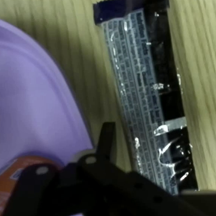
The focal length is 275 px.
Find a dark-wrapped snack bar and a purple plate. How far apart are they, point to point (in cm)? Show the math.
Dark-wrapped snack bar: at (148, 91), depth ≈ 15.9 cm
Purple plate: at (19, 77), depth ≈ 17.8 cm
Offset across the image ≈ 8.3 cm
Depth offset = 17.8 - 15.9 = 1.9 cm
Distance = √(offset across the image² + depth offset²) = √(8.3² + 1.9²) = 8.5 cm
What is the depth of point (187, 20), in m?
0.168
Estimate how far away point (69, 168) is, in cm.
11.4
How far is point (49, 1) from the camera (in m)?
0.170
